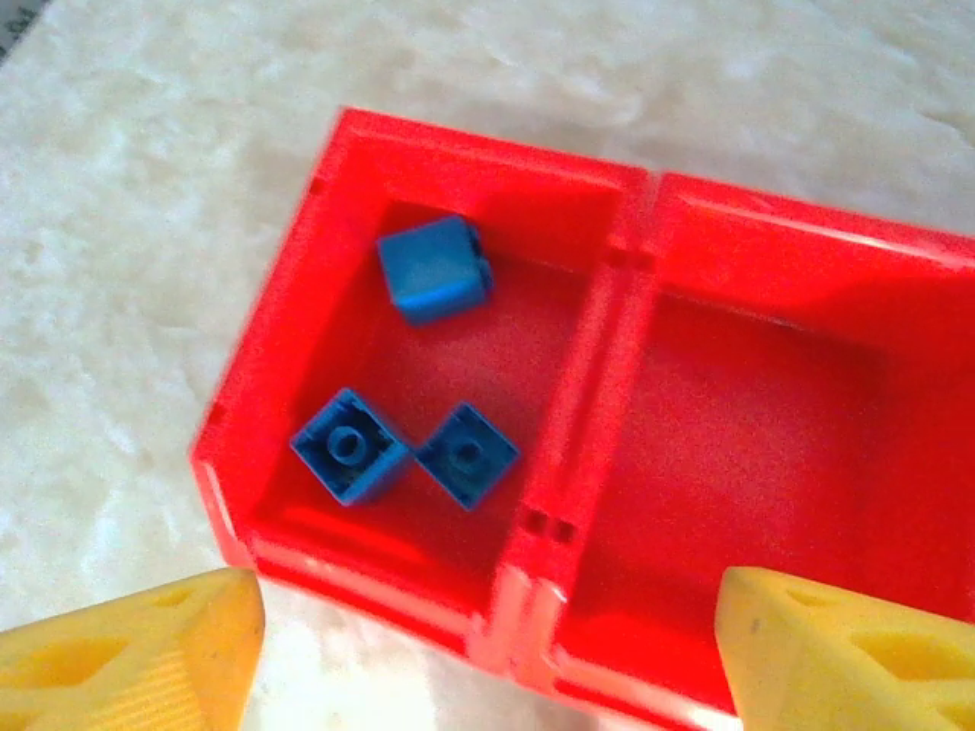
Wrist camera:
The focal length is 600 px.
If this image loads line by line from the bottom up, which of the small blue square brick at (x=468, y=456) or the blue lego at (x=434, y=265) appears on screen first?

the small blue square brick

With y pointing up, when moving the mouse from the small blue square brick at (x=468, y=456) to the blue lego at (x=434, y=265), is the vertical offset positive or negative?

positive

